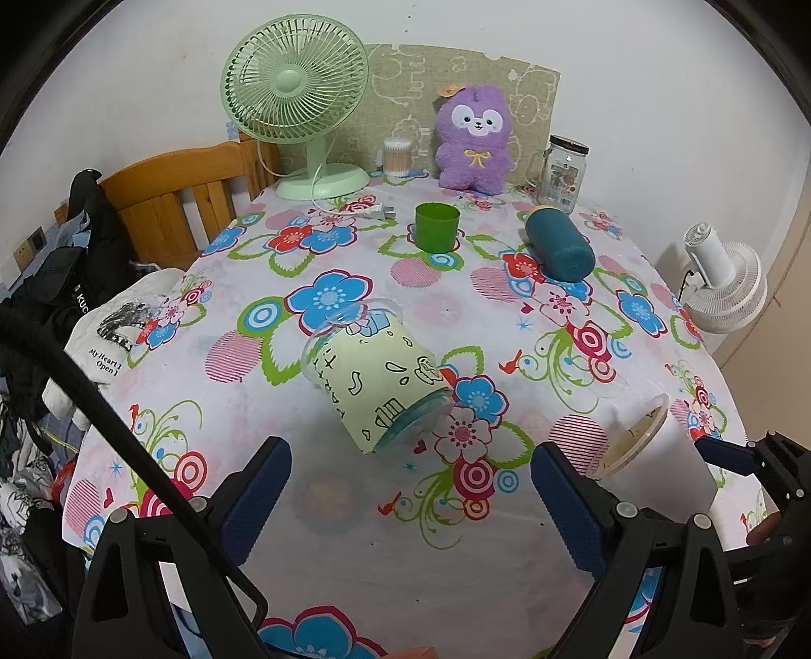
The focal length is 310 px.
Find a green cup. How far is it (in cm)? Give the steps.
Location: (437, 227)
Endpoints: (413, 225), (458, 231)
Apparent span = sqrt((458 - 413)^2 + (231 - 225)^2) = 45 px
Actual span: about 5.1 cm
Distance from the camera = focal length * actual span / apparent span = 310 * 5.1 / 45 = 35.1 cm
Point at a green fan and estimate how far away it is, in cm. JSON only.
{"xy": [297, 102], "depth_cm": 30.2}
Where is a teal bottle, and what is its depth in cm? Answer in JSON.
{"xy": [558, 245], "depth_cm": 30.7}
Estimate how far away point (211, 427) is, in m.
0.20
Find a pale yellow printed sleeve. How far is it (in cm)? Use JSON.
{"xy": [373, 378], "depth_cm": 15.9}
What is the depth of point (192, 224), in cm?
63.1
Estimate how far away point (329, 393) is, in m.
0.17
